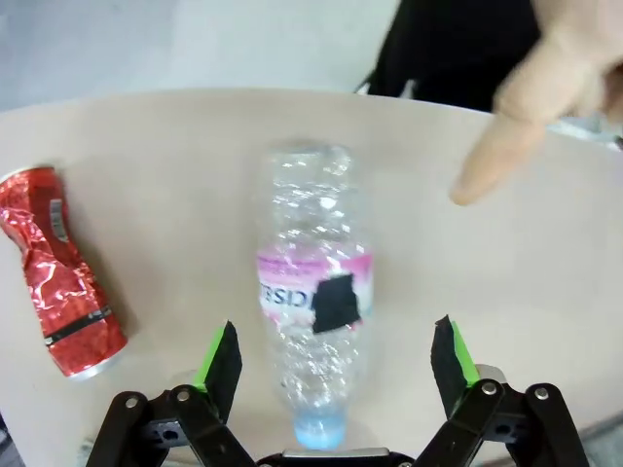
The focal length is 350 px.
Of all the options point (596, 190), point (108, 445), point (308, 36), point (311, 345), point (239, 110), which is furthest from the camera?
point (308, 36)

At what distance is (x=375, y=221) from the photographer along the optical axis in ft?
0.666

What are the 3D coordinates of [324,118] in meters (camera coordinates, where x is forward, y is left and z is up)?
(0.191, -0.005, 0.068)

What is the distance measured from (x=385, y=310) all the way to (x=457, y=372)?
10.8 cm

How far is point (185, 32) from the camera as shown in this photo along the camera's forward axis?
3.112ft

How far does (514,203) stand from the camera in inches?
8.13

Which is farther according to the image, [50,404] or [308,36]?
[308,36]

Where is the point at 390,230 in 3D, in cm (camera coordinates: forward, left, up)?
(20.4, -4.4, 0.5)

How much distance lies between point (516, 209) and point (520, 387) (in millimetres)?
144

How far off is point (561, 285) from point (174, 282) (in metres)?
0.271

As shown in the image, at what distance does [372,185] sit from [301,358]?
10.3cm

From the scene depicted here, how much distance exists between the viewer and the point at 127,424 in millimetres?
78

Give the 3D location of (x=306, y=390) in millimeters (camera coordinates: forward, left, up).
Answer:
(180, 5, -82)

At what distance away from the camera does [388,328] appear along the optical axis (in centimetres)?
21.5

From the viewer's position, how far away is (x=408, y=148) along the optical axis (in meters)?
0.197

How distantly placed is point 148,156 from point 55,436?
0.269m

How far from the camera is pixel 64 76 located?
0.938 meters

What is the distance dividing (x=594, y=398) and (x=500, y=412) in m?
0.300

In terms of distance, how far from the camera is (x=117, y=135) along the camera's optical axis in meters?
0.185

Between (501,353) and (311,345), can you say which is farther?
(501,353)

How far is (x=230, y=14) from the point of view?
94.7 cm

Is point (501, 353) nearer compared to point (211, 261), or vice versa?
point (211, 261)

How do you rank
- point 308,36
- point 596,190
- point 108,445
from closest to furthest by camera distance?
1. point 108,445
2. point 596,190
3. point 308,36
